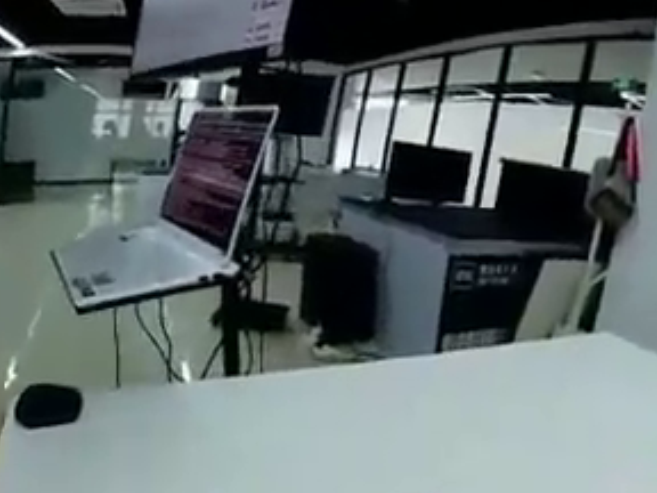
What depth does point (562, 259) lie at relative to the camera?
2348mm

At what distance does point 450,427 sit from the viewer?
564 mm

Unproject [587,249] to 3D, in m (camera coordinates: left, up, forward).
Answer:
(-1.441, 0.000, 2.426)

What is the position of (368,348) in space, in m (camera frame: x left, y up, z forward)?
(-0.214, -0.560, 2.637)

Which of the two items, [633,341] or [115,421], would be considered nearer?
[115,421]

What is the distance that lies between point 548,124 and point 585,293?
1805 millimetres

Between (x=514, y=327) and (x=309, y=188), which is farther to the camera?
(x=309, y=188)

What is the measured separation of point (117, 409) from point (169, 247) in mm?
322

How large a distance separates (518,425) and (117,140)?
590.8cm

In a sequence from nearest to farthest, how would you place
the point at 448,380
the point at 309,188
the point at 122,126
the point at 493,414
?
the point at 493,414
the point at 448,380
the point at 309,188
the point at 122,126

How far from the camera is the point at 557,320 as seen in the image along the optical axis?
95.86 inches

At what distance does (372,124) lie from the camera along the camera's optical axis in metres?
5.62

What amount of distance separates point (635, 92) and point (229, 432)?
351.2 centimetres

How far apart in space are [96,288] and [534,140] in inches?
151.58

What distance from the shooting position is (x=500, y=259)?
2244mm

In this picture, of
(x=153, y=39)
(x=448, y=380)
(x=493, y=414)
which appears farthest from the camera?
(x=153, y=39)

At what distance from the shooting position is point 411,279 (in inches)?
93.71

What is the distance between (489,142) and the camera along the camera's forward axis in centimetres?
419.4

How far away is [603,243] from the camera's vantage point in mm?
2356

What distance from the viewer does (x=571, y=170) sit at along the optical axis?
3.10m

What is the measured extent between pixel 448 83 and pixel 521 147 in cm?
132.7

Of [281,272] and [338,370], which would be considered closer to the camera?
[338,370]

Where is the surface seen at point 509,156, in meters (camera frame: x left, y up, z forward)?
(-1.558, 0.825, 4.002)
